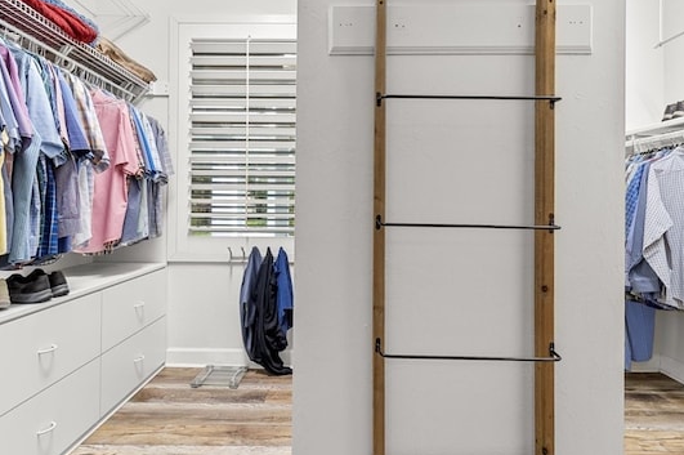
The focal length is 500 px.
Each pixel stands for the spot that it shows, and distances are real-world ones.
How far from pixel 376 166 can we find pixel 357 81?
0.25m

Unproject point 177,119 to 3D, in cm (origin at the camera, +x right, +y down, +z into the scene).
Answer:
(-108, -71, 329)

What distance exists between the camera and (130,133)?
2570 millimetres

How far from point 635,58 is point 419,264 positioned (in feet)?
9.42

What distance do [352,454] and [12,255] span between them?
1296 mm

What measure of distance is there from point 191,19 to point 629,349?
135 inches

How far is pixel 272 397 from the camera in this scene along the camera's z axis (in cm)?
272

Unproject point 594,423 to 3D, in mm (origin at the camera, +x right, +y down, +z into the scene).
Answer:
(652, 506, 1295)

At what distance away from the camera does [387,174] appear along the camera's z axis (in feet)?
4.29

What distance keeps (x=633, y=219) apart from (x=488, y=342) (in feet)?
5.91

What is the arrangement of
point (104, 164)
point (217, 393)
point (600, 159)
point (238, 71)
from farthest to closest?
point (238, 71), point (217, 393), point (104, 164), point (600, 159)

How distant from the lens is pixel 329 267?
1.31 meters

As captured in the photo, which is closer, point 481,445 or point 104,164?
point 481,445

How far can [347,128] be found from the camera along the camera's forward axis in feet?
4.30

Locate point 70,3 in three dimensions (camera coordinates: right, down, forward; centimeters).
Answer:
(-171, -141, 316)

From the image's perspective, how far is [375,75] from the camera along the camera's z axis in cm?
127

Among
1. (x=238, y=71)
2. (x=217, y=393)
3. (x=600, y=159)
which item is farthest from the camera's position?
(x=238, y=71)

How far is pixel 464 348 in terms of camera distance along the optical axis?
4.29 ft

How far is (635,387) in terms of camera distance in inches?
115

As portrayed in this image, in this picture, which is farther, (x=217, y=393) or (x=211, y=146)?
(x=211, y=146)

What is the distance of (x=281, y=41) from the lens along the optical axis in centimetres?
325

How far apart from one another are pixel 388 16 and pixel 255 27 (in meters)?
2.21
